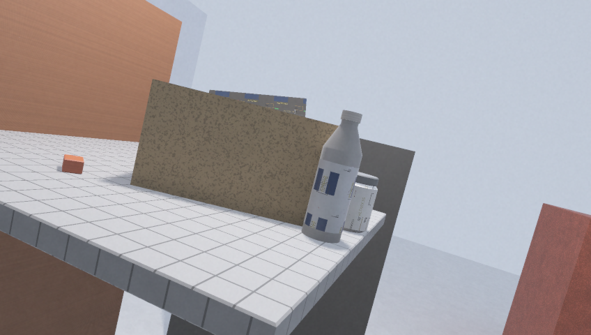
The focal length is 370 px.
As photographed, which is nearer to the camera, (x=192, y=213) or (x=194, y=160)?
(x=192, y=213)

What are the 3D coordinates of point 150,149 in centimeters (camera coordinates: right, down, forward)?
(-22.7, -2.8, 58.6)

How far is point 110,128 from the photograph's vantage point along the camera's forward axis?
1038 mm

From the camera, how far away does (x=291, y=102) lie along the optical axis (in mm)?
693

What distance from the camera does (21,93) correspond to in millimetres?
801

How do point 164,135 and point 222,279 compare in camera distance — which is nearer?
point 222,279

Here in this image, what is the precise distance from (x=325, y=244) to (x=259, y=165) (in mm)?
162

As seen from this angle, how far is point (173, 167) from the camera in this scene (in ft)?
1.931

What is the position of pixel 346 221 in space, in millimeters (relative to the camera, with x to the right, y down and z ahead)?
(88, 93, 640)

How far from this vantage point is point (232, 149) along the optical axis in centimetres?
58.7

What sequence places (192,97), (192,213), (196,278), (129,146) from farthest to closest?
(129,146)
(192,97)
(192,213)
(196,278)

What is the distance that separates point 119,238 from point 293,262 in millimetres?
183

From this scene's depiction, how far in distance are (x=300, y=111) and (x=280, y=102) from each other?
40mm

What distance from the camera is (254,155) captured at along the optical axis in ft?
1.929

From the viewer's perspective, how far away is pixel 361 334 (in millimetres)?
1331

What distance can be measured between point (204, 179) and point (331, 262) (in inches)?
9.93

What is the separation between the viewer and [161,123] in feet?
1.910
